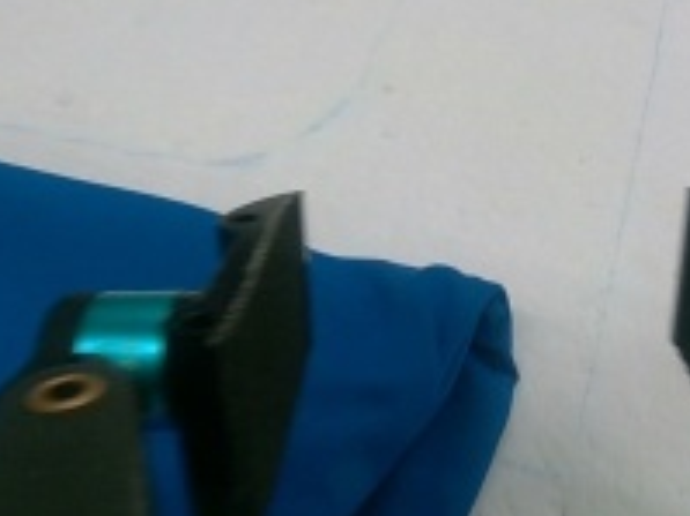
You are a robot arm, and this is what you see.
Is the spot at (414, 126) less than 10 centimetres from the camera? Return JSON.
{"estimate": false}
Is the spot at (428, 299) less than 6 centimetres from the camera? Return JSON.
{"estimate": false}
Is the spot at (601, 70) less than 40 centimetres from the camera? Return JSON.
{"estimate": true}
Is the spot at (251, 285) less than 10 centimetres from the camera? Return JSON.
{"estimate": true}
